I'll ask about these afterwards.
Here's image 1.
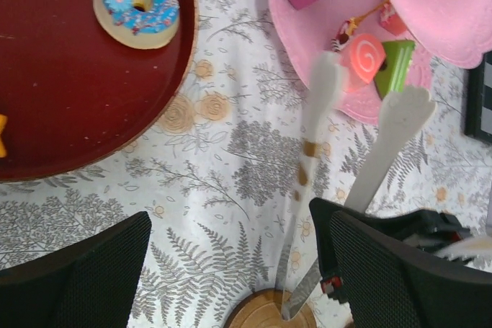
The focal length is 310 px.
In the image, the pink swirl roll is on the right.
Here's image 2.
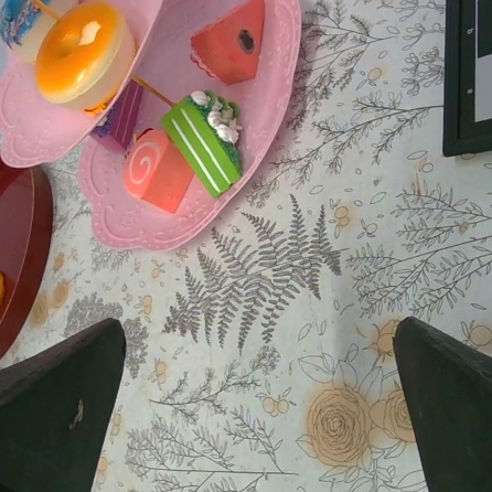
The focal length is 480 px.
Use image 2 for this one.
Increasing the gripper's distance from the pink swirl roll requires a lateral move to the right.
